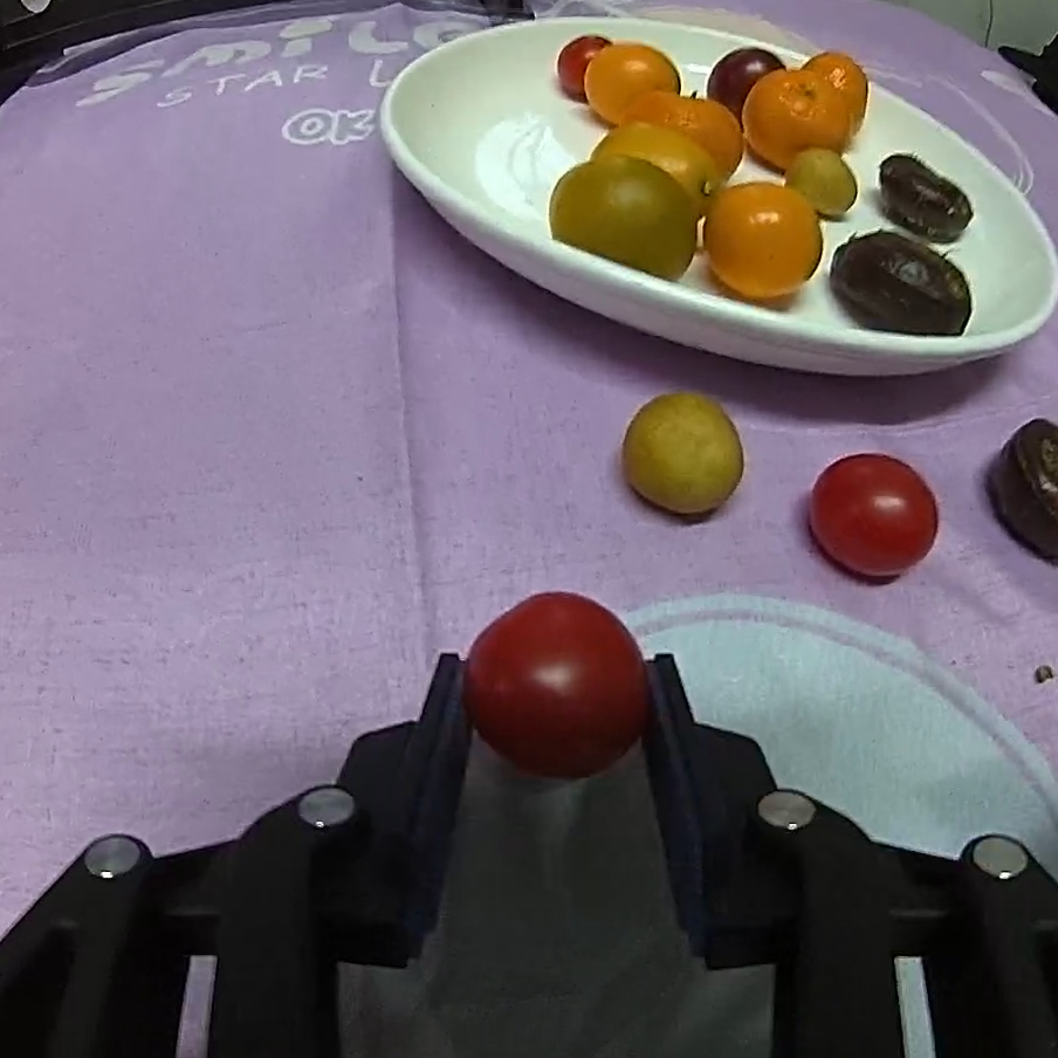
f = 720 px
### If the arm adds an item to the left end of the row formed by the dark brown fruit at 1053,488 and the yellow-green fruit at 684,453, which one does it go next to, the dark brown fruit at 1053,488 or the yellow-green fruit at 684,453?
the yellow-green fruit

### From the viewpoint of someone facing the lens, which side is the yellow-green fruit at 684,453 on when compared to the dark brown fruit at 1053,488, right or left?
right

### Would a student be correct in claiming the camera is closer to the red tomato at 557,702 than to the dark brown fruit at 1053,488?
yes

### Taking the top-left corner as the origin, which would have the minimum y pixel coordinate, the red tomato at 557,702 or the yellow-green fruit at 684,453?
the yellow-green fruit

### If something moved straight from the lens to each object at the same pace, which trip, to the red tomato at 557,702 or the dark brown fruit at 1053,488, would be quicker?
the red tomato

